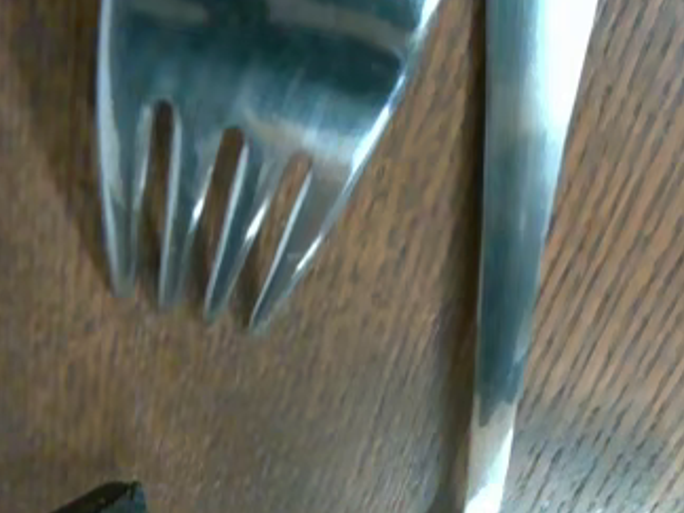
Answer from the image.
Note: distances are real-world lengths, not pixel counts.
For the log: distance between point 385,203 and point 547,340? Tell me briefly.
Straight-line distance, point 385,203 to point 547,340: 3.1 cm.
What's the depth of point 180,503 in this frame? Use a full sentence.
The camera depth at point 180,503 is 11.1 cm.
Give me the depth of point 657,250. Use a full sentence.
The range from the camera to point 657,250 is 8.8 cm.
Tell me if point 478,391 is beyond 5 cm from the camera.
Yes
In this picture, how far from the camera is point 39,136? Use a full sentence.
Point 39,136 lies at roughly 8.6 cm from the camera.
